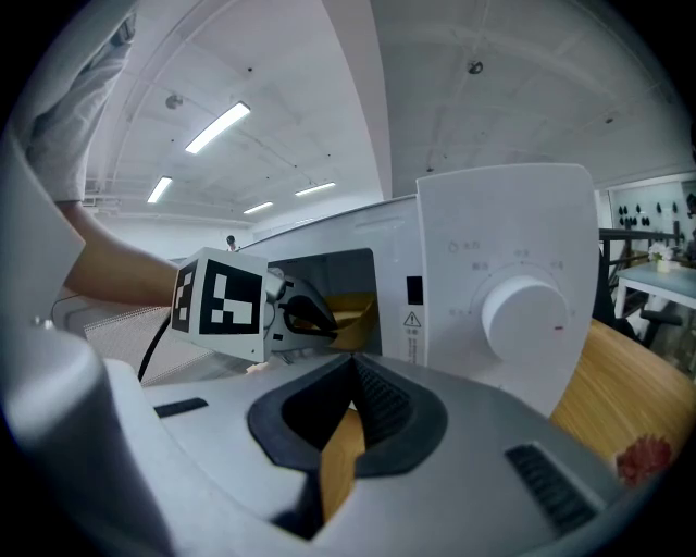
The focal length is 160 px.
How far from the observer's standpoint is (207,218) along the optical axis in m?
4.201

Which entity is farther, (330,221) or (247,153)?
(247,153)

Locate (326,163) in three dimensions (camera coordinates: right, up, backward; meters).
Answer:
(-0.786, 3.207, -4.223)

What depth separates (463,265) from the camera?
7.4 centimetres

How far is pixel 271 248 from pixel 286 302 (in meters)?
0.086

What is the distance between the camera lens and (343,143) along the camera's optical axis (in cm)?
339.7

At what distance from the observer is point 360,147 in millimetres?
3645

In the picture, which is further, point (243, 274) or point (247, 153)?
point (247, 153)

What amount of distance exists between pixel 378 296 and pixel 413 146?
469.5 centimetres

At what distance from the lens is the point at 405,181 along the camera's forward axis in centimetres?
516.9

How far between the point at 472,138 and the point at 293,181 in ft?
17.169

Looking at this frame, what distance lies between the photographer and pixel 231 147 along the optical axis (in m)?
2.589

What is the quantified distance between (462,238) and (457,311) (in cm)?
3.9

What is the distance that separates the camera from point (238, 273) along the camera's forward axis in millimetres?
116

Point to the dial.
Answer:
[524, 316]

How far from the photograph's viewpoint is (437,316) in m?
0.086

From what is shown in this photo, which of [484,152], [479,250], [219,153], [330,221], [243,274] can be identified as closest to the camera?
[479,250]

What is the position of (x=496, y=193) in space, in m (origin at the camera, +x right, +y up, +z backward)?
(0.070, 0.039, -0.060)
